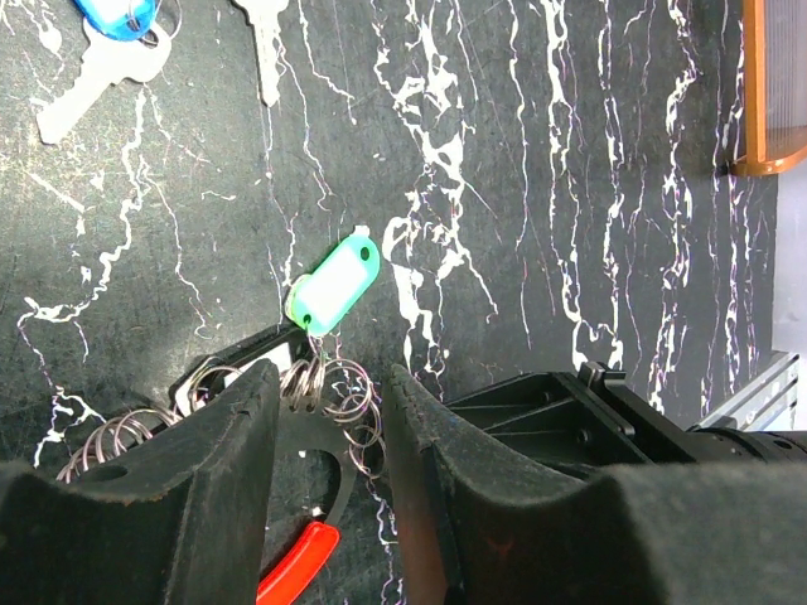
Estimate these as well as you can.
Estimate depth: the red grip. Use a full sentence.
The red grip is at a depth of 21.7 cm.
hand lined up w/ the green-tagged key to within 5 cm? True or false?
True.
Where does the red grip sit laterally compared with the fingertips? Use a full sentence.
With respect to the gripper tips, the lateral displacement of the red grip is 1.7 cm left.
